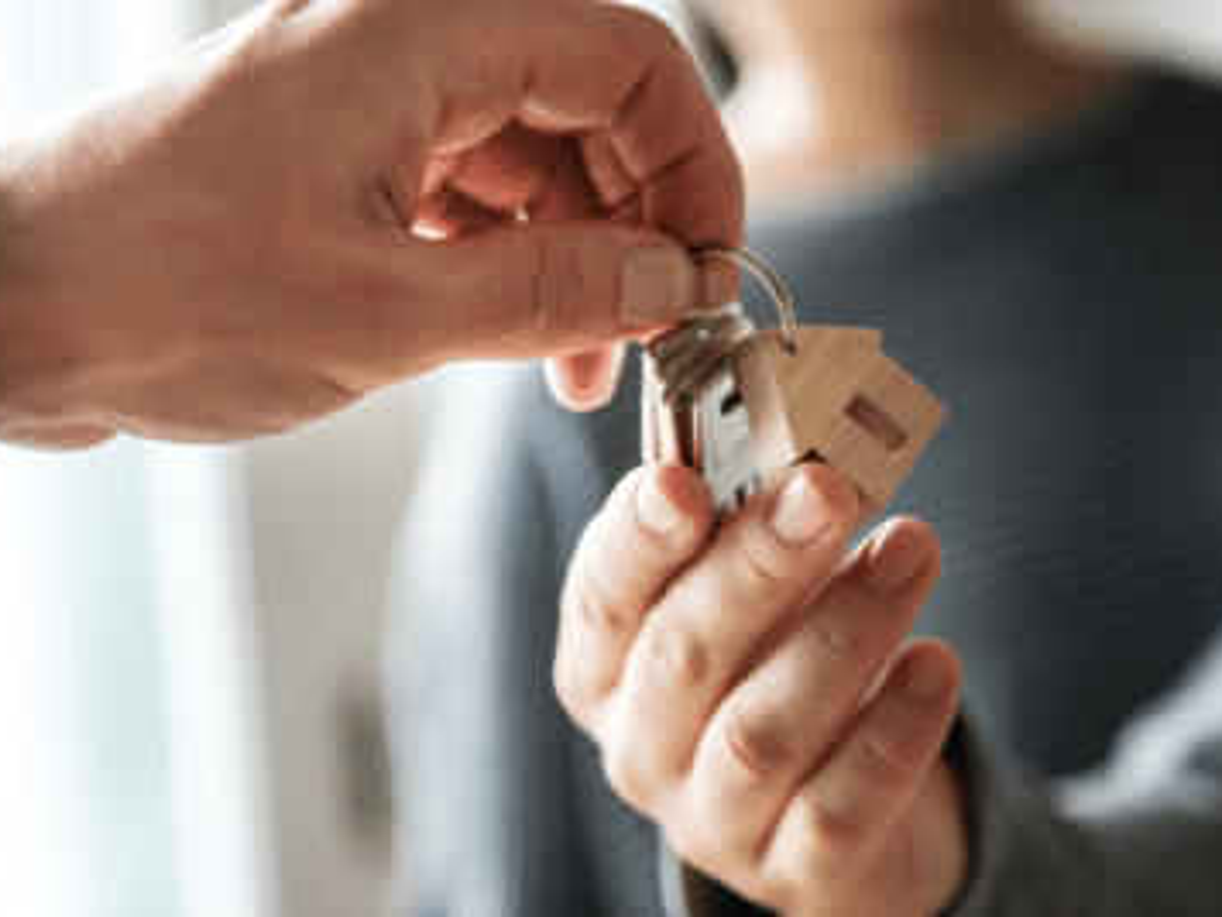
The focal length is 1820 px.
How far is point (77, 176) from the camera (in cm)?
32.3
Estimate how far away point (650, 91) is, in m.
0.38
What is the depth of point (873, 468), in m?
0.36
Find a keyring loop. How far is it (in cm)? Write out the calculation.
Pixel: (767, 279)
Edges: (715, 245), (794, 352)
Size in the image = sqrt((794 - 715)^2 + (352 - 245)^2) = 133 px
Actual size: about 2.7 cm
Depth = focal length * actual size / size in the image = 1820 * 2.7 / 133 = 36.9 cm
